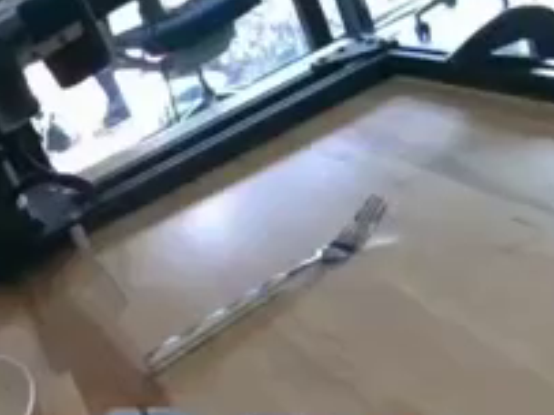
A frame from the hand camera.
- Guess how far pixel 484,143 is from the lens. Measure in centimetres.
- Approx. 63.4 centimetres
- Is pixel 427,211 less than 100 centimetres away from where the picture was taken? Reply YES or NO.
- YES
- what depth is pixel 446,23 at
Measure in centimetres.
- Approx. 385.3 centimetres
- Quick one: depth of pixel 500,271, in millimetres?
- Approx. 482 millimetres
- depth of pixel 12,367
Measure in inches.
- Approx. 22.3 inches
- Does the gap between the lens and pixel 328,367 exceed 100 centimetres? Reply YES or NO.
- NO
